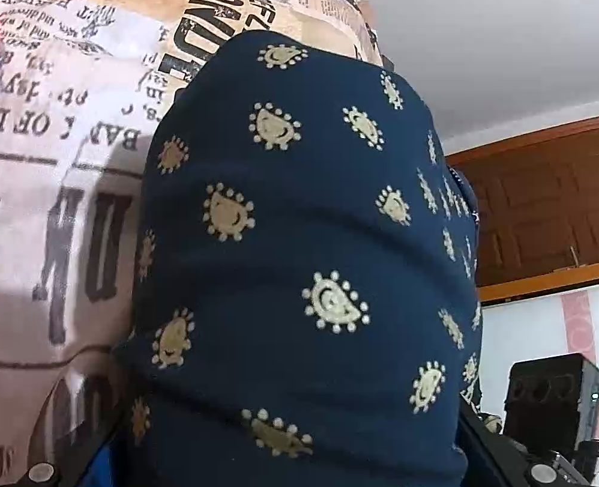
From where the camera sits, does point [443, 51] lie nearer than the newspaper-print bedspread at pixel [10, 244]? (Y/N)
N.
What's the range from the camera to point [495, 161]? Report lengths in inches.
72.1 inches.
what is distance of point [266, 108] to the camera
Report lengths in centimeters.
7.9 centimeters.
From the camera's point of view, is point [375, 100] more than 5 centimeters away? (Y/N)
Y.
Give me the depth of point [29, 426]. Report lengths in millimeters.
83 millimeters.
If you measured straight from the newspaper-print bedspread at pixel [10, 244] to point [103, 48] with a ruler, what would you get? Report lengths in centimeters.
13.1 centimeters.
